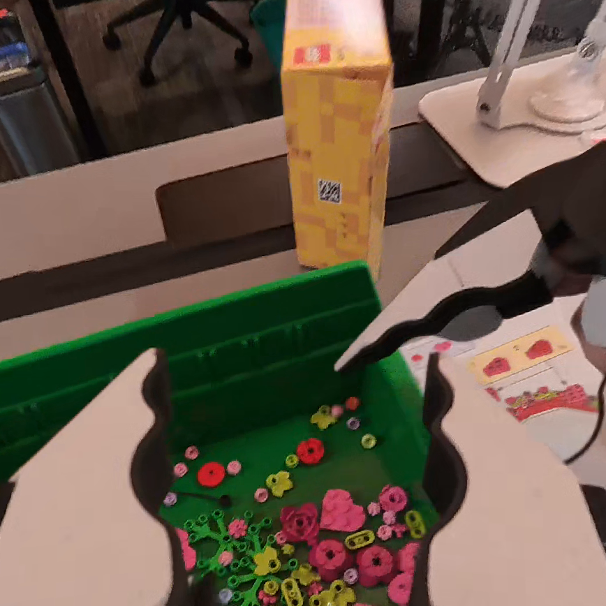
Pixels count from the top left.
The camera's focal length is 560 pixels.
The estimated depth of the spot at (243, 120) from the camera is 86.1 inches.
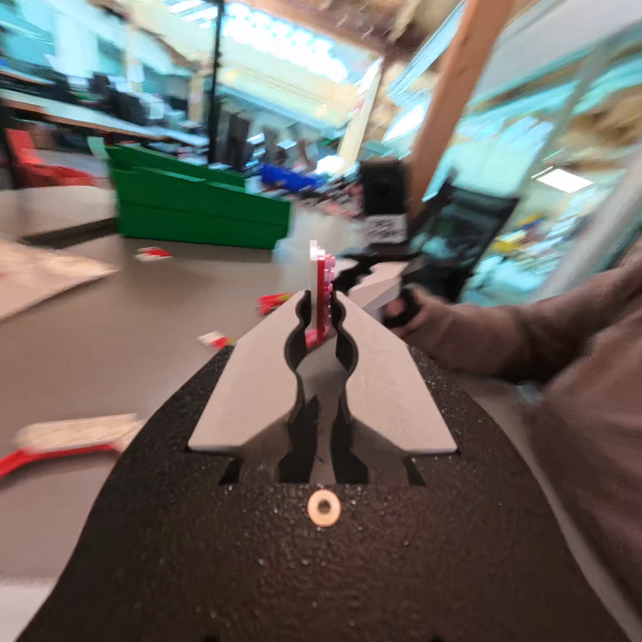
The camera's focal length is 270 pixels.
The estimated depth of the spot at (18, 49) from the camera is 158.7 inches.
